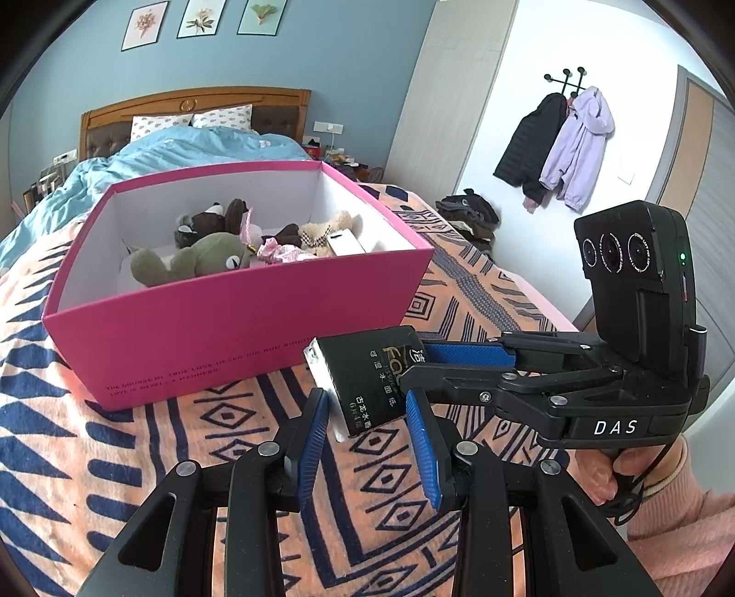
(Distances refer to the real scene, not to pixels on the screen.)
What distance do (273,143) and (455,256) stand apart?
4.534 ft

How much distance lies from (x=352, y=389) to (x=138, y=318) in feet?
0.403

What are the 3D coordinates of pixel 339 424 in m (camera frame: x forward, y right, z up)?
(0.111, -0.013, -0.041)

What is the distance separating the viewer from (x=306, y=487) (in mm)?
71

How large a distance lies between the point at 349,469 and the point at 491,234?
1.626 meters

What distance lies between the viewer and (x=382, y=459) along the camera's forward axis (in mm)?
189

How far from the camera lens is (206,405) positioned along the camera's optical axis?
0.179 m

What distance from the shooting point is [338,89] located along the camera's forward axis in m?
1.560

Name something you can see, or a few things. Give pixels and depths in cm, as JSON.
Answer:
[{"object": "pink box", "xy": [239, 317], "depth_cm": 15.9}, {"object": "black tissue pack", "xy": [367, 376], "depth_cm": 12.1}, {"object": "blue duvet", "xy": [183, 147], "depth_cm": 95.5}]

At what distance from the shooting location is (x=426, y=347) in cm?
15.4

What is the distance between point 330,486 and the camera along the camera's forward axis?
6.53 inches

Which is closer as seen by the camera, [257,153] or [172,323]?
[172,323]

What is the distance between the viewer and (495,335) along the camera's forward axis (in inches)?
12.92

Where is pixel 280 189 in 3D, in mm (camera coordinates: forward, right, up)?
(329, -118, 176)

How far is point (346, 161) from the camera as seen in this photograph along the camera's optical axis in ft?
6.146

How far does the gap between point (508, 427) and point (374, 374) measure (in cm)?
18.5

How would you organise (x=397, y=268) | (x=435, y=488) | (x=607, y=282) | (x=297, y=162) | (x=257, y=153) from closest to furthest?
(x=435, y=488) < (x=607, y=282) < (x=397, y=268) < (x=297, y=162) < (x=257, y=153)

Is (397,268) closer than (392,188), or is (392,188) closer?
(397,268)
